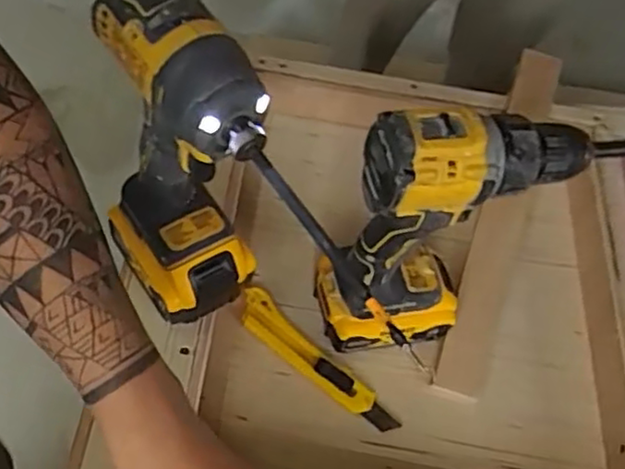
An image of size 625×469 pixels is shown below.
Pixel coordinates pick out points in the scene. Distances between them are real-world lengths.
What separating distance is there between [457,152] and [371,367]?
246 millimetres

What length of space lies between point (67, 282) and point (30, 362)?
1.070m

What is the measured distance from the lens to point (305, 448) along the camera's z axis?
543 mm

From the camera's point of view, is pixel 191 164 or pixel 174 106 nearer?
pixel 174 106

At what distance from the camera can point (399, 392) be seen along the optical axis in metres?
0.586

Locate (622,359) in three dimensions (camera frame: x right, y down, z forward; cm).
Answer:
(25.8, 10.6, 59.3)

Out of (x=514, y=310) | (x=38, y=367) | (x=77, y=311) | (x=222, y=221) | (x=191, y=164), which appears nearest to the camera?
(x=77, y=311)

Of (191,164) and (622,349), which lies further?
(622,349)

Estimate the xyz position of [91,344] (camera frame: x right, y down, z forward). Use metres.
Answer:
(-0.113, 0.057, 0.331)

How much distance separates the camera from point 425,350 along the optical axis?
616 millimetres

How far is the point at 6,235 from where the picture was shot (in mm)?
326

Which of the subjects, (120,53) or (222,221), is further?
(222,221)

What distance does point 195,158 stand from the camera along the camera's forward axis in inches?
15.98

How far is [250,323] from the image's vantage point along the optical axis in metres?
0.594

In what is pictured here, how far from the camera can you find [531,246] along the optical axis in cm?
69.3

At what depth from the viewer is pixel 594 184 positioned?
27.67 inches

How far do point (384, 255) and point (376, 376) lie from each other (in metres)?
0.135

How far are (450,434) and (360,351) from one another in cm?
10.1

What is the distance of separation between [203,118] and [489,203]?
407mm

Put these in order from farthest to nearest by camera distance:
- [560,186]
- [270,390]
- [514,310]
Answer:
[560,186] → [514,310] → [270,390]

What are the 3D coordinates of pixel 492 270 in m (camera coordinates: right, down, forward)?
(0.170, 0.035, 0.663)

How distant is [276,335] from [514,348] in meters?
0.219

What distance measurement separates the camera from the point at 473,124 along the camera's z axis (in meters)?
0.424
